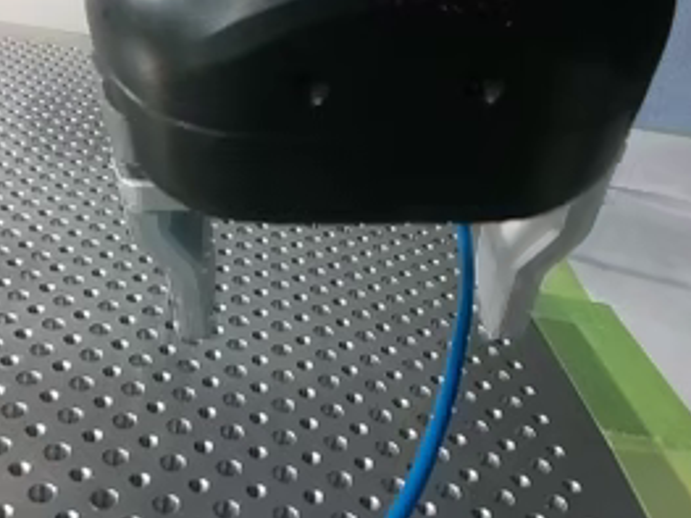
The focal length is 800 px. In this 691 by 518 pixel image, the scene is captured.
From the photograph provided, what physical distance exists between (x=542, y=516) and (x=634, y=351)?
0.152 meters

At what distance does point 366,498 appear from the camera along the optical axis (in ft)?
0.913

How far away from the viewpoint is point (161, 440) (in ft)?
0.926

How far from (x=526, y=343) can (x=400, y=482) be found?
0.441 ft

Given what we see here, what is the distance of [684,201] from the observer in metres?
0.697

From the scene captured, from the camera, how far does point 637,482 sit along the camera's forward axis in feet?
1.035

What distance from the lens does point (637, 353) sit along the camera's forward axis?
1.346 ft

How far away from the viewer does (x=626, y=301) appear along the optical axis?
0.471 metres

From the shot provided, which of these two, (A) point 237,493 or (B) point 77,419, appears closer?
(A) point 237,493

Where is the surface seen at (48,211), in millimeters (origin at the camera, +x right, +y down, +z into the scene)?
(-163, -26, 432)

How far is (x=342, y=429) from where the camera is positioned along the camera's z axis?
1.013 ft

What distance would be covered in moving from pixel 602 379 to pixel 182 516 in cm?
21.6

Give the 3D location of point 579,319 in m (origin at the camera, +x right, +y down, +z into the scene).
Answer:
(0.123, 0.032, 0.431)

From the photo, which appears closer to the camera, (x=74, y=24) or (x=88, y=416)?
(x=88, y=416)

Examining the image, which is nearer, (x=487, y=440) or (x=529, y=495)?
(x=529, y=495)

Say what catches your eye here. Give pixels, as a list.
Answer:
- blue cable (432, 440)

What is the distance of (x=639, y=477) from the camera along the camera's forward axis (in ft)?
1.043

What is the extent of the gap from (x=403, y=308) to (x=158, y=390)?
0.144 metres
